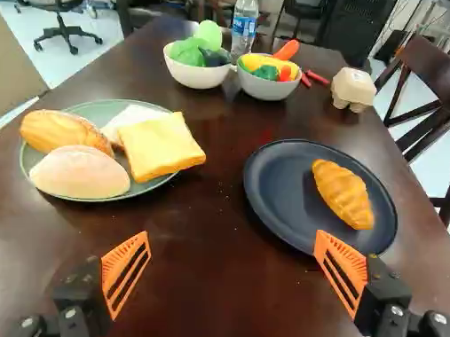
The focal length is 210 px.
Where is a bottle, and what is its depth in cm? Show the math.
Location: (243, 19)
Opposite edges: (233, 20), (256, 24)
Size in pixels = √((256 − 233)² + (24 − 20)²) = 23 px
Real size ≈ 6.3 cm
Depth = focal length × real size ÷ size in pixels = 210 × 6.3 ÷ 23 = 57.5 cm
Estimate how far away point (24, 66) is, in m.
0.62
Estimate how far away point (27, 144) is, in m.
0.32
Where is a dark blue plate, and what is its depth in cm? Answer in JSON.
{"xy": [286, 215], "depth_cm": 32.3}
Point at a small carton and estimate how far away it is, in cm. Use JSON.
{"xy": [354, 89], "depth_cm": 53.8}
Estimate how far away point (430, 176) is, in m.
1.68
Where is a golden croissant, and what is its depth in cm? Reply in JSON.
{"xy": [343, 195], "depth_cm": 32.6}
